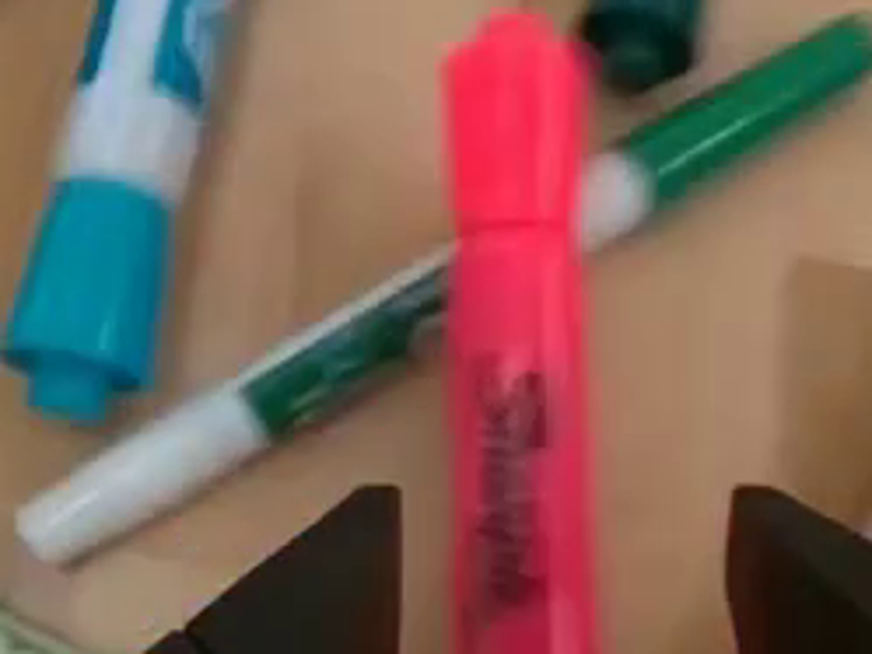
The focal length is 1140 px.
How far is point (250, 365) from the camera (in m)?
0.147
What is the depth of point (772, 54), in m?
0.175
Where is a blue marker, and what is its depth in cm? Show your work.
Pixel: (85, 313)
Opposite edges: (88, 41), (218, 71)
Apparent span = √((218 − 88)² + (71 − 41)²) = 133 px
True span ≈ 1.7 cm
Distance from the camera = focal length × true span ÷ apparent span = 1140 × 1.7 ÷ 133 = 14.6 cm
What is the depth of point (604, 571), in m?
0.149
